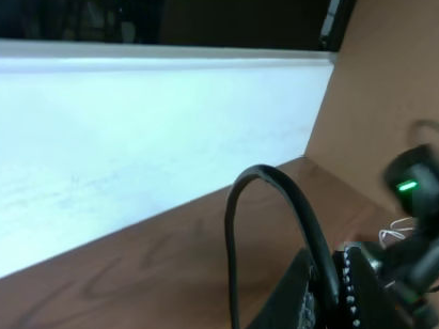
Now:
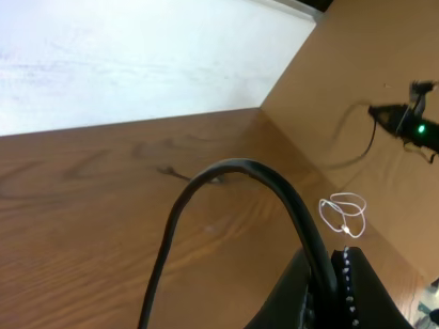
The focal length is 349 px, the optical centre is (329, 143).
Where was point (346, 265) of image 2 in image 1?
on the gripper
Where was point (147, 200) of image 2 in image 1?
[214, 271]
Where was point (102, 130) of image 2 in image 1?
[166, 216]
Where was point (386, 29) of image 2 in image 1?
[399, 51]
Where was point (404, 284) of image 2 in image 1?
out of view
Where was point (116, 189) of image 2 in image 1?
[186, 267]
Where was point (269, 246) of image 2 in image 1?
hidden
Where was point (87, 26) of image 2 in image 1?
[131, 135]
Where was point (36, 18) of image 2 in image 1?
[92, 142]
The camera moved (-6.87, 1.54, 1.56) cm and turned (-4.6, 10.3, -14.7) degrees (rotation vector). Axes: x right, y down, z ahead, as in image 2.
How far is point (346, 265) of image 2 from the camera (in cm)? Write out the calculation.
Same point in image 1: it moves with the camera, so can't triangulate
Depth ≈ 8.1 cm
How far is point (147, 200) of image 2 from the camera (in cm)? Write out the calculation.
Same point in image 1: (214, 271)
Lens distortion: small
Corrected for the turn = (214, 271) rotated by (4.6, -10.3, 14.7) degrees = (115, 207)
Shift in x = 115 − 147 = -32 px
Pixels from centre = 115 − 329 = -214 px
Depth = (focal length × move right − pixels from centre × move ahead) / shift = (349 × (-6.87) − (-214) × 1.56) / (-32) = (-2397.63 − (-333.84)) / (-32) = -2063.79 / (-32) = 64.5 cm
